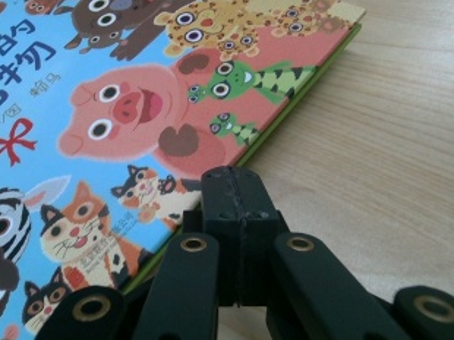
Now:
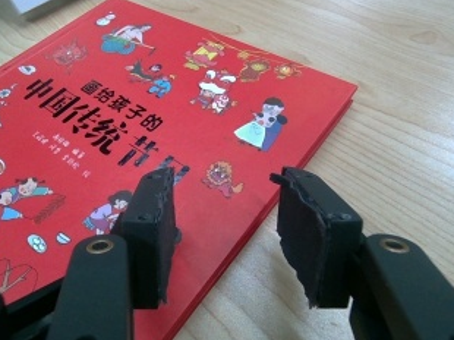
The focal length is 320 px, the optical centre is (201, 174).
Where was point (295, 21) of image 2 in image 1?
out of view
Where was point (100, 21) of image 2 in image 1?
out of view
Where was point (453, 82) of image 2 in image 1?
out of view
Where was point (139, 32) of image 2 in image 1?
out of view
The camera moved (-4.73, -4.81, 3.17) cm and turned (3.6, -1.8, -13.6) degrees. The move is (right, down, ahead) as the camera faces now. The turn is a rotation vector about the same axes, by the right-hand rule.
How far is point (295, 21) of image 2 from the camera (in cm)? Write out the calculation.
Match in image 1: out of view, so can't triangulate
Estimated depth ≈ 20.3 cm
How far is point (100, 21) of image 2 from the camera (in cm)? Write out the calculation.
Match in image 1: out of view, so can't triangulate
Estimated depth ≈ 20.4 cm
